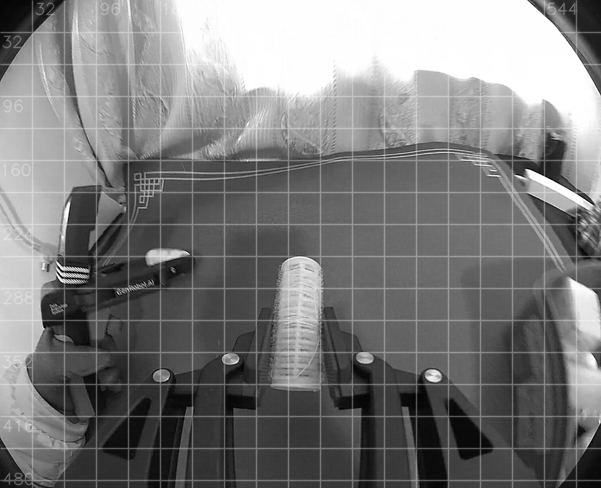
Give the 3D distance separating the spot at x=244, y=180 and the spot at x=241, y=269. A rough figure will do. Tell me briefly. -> Around 0.23 m.
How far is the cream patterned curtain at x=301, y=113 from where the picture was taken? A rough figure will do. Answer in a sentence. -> It's 0.31 m away.
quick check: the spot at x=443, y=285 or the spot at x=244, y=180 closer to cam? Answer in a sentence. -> The spot at x=443, y=285 is in front.
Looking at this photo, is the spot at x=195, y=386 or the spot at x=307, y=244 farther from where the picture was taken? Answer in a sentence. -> The spot at x=307, y=244 is the more distant one.
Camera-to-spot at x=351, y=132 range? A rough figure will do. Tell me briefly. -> Depth: 0.35 m.
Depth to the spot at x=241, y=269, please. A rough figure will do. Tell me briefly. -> Somewhere near 0.24 m.
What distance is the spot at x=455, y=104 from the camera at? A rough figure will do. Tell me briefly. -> Maybe 0.27 m.
